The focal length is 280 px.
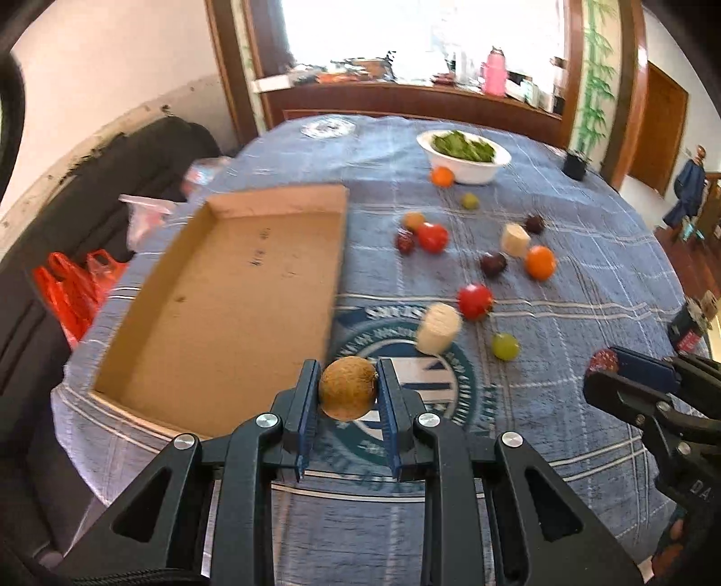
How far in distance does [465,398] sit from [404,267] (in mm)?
144

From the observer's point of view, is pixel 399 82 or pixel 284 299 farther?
pixel 399 82

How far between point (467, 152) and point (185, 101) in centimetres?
150.6

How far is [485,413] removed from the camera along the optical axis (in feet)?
0.574

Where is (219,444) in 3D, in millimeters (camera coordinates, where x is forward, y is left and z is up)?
(71, 40, -47)

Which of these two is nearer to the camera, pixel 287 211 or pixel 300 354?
pixel 300 354

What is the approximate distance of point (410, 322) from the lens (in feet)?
0.771

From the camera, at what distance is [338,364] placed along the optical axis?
0.112 m

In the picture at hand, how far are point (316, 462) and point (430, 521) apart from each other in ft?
0.452

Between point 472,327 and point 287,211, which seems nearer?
point 472,327

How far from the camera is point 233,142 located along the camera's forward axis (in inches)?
52.06

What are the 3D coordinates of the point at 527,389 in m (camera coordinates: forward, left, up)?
(0.180, -0.146, -0.076)

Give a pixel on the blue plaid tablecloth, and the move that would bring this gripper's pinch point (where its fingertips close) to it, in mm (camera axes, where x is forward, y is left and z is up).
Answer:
(563, 406), offset (31, -177, -56)

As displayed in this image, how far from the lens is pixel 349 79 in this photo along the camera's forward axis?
78.6cm

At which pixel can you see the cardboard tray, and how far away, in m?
[235, 293], 0.268 m

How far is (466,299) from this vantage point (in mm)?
218

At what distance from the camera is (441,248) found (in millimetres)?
278

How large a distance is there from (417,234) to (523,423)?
0.214m

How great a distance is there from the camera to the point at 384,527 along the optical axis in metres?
0.129
